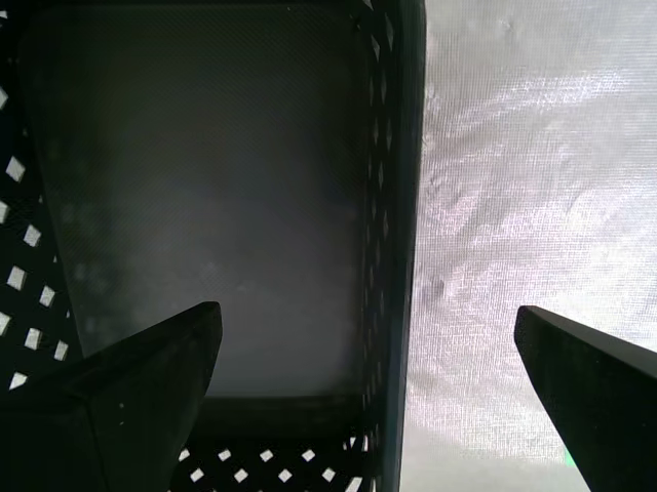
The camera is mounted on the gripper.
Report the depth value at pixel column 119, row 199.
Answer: 15.0 centimetres.
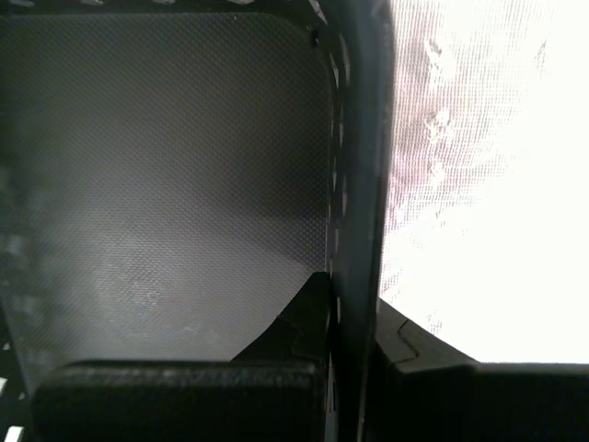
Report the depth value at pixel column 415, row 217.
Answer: 11.7 centimetres.
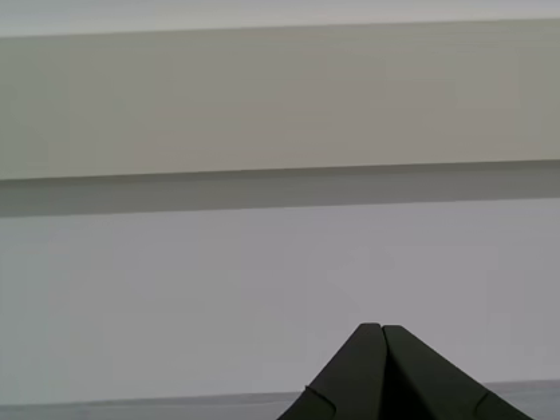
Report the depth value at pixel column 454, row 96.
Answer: 41.0 centimetres.
